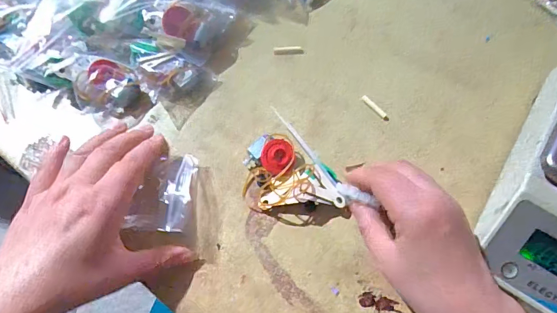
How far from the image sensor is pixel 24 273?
240mm

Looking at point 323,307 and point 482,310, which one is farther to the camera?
point 323,307

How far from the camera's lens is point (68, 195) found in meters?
0.271

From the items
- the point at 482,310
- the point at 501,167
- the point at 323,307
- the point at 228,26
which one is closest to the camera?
the point at 482,310

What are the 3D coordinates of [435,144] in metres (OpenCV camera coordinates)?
(0.155, -0.012, 0.363)

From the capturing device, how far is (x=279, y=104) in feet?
1.233

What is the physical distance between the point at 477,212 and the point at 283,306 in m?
0.194

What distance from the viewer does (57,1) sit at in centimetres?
36.7

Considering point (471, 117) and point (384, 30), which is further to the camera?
point (384, 30)

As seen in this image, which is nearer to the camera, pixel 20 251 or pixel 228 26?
pixel 20 251

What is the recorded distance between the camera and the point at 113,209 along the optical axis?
0.274 metres

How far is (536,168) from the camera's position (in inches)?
11.52

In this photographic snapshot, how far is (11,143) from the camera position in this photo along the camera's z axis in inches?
13.80

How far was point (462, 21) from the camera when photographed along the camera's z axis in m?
0.416

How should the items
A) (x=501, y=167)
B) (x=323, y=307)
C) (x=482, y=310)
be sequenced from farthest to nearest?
(x=501, y=167), (x=323, y=307), (x=482, y=310)

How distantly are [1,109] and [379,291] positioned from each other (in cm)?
39.7

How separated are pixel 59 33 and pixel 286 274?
1.058ft

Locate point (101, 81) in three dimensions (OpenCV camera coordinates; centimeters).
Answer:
(-17.1, -7.3, 35.5)

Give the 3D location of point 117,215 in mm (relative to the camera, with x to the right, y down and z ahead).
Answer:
(-121, 45, 277)

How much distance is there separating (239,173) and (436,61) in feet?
0.803

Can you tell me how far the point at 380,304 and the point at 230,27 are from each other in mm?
307

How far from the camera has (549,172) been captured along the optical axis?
0.288m

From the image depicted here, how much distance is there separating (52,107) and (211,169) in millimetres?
176
